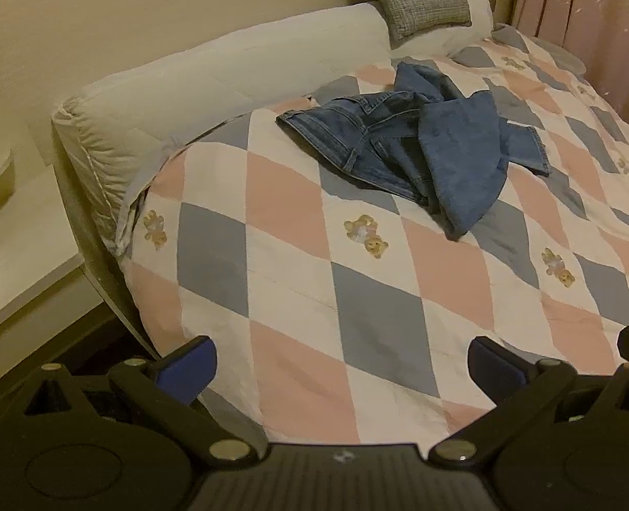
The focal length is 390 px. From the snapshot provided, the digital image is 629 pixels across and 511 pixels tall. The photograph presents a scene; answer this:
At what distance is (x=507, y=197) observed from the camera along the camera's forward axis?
1.894 ft

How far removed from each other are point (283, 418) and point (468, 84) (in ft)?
2.516

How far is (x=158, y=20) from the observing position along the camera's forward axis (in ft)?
2.215

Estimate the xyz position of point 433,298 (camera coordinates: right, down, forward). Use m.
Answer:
(0.157, 0.058, 0.495)

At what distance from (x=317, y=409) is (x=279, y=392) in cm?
5.0

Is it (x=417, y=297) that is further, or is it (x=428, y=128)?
(x=428, y=128)

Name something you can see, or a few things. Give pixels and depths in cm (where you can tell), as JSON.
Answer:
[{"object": "bedside cabinet", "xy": [4, 273]}, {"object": "long white bolster", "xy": [226, 71], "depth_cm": 71.3}]

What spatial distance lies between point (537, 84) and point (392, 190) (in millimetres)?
606

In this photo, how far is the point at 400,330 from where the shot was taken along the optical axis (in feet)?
1.570

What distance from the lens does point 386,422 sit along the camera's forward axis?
1.410ft

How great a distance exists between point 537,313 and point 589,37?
167.2 centimetres

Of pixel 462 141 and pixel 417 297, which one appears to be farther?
pixel 462 141

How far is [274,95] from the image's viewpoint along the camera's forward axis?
779 millimetres

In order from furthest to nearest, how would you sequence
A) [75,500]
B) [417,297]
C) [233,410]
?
[417,297]
[233,410]
[75,500]

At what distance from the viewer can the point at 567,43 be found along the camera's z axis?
139.2 cm

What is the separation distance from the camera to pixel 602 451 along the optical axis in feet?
0.156

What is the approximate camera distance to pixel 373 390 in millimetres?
447

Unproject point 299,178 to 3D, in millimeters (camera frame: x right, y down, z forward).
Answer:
(-23, -117, 581)
